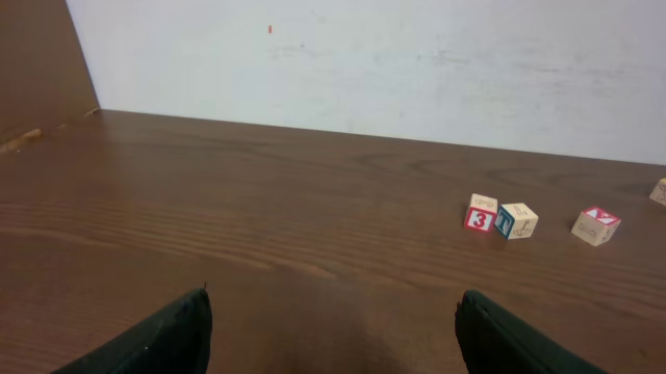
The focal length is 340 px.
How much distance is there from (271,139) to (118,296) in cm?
34.6

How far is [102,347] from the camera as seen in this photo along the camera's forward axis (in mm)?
61

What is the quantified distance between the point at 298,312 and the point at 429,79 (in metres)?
0.425

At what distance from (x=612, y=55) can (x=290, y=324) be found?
58.5 cm

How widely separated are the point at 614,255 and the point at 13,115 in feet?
2.747

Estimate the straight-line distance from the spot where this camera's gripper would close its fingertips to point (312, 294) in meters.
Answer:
0.220

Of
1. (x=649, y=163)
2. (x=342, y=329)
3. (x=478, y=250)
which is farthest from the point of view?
(x=649, y=163)

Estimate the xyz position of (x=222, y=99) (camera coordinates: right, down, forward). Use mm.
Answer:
(-206, -162, 615)

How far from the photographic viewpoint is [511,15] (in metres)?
0.487

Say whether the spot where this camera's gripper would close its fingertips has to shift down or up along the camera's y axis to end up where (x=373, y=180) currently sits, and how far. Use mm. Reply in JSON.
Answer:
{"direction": "up", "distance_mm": 44}

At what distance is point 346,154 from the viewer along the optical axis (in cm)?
54.4

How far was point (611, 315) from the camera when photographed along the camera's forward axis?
11.78 inches

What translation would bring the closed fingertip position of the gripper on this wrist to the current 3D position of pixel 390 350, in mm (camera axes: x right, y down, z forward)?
(44, 93, 167)

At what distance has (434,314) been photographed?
0.293 m

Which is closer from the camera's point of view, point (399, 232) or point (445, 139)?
point (399, 232)

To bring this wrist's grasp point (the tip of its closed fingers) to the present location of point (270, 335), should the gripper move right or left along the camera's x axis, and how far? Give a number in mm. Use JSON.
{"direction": "left", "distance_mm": 51}

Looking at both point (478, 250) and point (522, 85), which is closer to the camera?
point (478, 250)

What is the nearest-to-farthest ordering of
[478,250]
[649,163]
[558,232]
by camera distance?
[478,250] < [558,232] < [649,163]

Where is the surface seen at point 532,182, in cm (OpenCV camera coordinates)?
(29.1, -0.8, 49.6)

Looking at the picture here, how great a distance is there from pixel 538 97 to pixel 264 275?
0.504 metres

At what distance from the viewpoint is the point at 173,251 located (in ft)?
1.127

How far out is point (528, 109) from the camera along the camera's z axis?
1.803ft

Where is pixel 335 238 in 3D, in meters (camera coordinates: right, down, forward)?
(0.001, 0.056, 0.373)

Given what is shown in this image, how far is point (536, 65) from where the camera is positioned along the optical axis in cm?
51.5

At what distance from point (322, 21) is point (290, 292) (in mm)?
418

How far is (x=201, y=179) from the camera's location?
0.465 meters

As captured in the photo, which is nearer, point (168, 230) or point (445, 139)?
point (168, 230)
